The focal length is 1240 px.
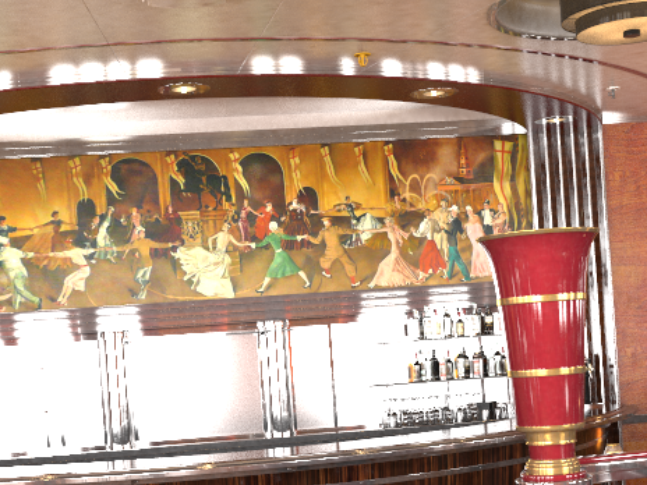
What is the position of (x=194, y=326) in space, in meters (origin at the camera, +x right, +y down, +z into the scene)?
(-1.16, 0.76, 11.09)

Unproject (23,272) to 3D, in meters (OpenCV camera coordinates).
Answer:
(-2.60, 0.26, 10.77)

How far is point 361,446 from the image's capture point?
321 inches

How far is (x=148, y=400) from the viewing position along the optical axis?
1099 centimetres

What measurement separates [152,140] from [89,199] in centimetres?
76

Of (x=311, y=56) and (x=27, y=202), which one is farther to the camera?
(x=27, y=202)

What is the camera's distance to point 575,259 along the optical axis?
12.4ft

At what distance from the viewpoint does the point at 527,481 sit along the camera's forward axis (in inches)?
150

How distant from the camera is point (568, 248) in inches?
148

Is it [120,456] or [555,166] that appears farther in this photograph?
[555,166]

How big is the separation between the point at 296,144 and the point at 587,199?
2.66 metres

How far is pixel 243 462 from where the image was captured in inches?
305

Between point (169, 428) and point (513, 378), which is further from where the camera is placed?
point (169, 428)

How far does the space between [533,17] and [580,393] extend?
460cm

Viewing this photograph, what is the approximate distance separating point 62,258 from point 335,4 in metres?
4.70

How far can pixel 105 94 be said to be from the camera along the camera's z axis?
336 inches

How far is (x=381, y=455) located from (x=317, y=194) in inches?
146

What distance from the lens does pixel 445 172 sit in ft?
37.1

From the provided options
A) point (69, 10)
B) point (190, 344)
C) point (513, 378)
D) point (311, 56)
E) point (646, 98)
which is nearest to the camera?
point (513, 378)

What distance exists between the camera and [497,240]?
380 centimetres

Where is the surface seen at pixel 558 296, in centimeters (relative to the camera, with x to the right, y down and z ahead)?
(72, 16, 376)

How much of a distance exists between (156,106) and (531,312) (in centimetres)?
704

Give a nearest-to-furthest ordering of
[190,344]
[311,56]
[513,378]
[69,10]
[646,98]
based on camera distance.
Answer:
[513,378]
[69,10]
[311,56]
[646,98]
[190,344]
